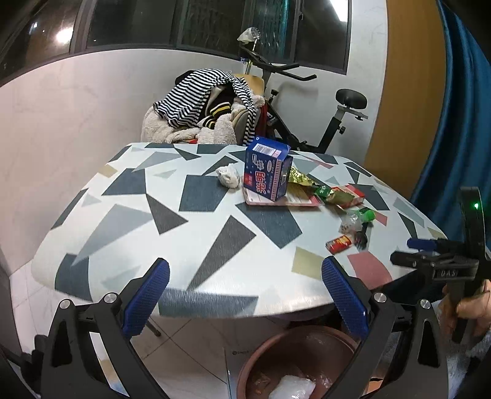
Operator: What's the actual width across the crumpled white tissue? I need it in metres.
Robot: roughly 0.045 m
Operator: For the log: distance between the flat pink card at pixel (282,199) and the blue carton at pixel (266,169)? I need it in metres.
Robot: My estimate is 0.072 m.
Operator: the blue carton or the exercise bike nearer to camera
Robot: It looks like the blue carton is nearer.
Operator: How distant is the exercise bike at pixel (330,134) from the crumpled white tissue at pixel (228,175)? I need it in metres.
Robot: Straight line: 0.949 m.
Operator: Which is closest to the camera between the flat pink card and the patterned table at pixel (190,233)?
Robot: Should be the patterned table.
